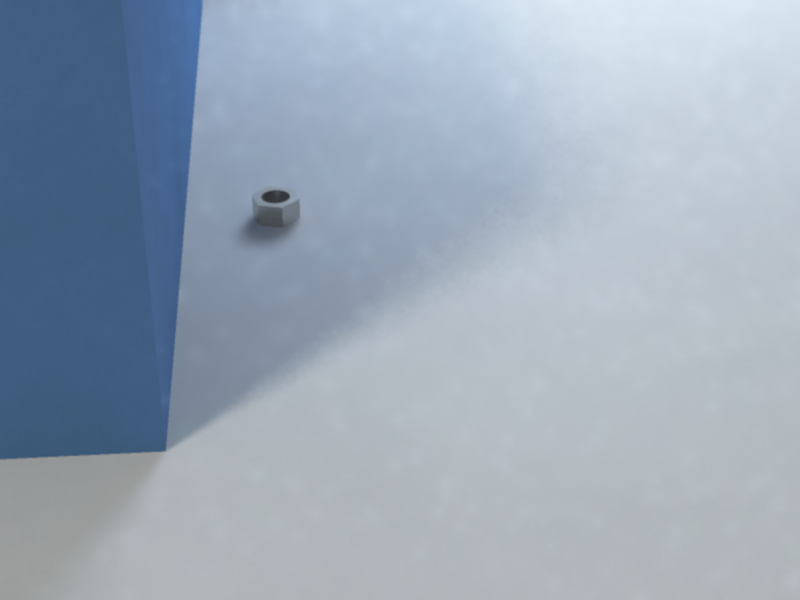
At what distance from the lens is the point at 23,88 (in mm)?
309

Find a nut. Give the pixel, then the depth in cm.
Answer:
[276, 206], 45.0 cm

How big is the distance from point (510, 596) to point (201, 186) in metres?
0.206

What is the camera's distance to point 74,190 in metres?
0.321

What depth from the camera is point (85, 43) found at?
0.305m

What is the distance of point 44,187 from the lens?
32.0 cm

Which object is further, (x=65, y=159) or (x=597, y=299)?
(x=597, y=299)

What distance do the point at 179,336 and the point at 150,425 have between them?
51mm

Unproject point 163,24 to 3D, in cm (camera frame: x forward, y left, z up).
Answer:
(40.6, 6.3, 7.4)

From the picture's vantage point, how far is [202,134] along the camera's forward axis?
509 millimetres

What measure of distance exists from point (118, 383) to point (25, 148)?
62 millimetres

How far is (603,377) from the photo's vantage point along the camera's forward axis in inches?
15.18

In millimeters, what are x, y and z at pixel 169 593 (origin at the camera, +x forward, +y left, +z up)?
(317, 48, -61)

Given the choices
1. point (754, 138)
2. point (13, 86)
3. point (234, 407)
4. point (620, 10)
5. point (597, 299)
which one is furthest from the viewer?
point (620, 10)

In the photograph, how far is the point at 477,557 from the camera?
1.072 ft

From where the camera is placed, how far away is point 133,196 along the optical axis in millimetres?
323

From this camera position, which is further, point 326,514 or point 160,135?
point 160,135
